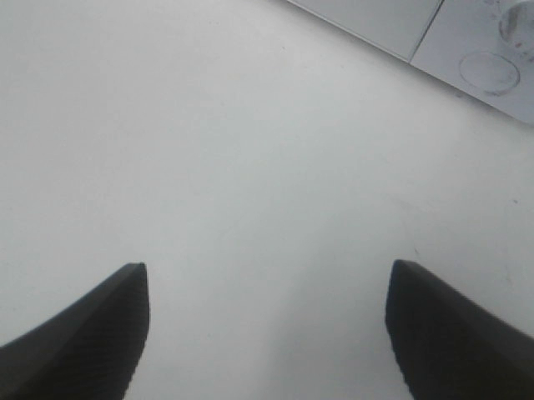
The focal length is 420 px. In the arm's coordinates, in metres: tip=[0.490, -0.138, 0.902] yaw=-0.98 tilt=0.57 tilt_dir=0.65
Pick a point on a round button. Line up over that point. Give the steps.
Round button: pixel (488, 71)
Where the gripper would land: (268, 279)
Error right in the picture ≈ 0.135 m
Error up in the picture ≈ 0.128 m
Picture right, in the arm's axes = (cos(yaw), sin(yaw)) = (cos(-0.98), sin(-0.98)) = (0.557, -0.830)
Picture up, in the arm's axes = (-sin(yaw), cos(yaw)) = (0.830, 0.557)
Move = error right × picture right + error up × picture up = 0.135 × (0.557, -0.830) + 0.128 × (0.830, 0.557) = (0.181, -0.041) m
New position = tip + move = (0.490, -0.138) + (0.181, -0.041) = (0.671, -0.179) m
Length of the move = √(0.181² + (-0.041)²) = 0.186 m
Lined up before the move (within 0.02 m)? 0.186 ≥ 0.02, so no
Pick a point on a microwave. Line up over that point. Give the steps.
Microwave: pixel (473, 45)
Where the gripper would land: (268, 279)
Error right in the picture ≈ 0.122 m
Error up in the picture ≈ 0.139 m
Picture right, in the arm's axes = (cos(yaw), sin(yaw)) = (cos(-0.98), sin(-0.98)) = (0.557, -0.830)
Picture up, in the arm's axes = (-sin(yaw), cos(yaw)) = (0.830, 0.557)
Move = error right × picture right + error up × picture up = 0.122 × (0.557, -0.830) + 0.139 × (0.830, 0.557) = (0.183, -0.024) m
New position = tip + move = (0.490, -0.138) + (0.183, -0.024) = (0.673, -0.162) m
Length of the move = √(0.183² + (-0.024)²) = 0.185 m
Lined up before the move (within 0.02 m)? 0.185 ≥ 0.02, so no
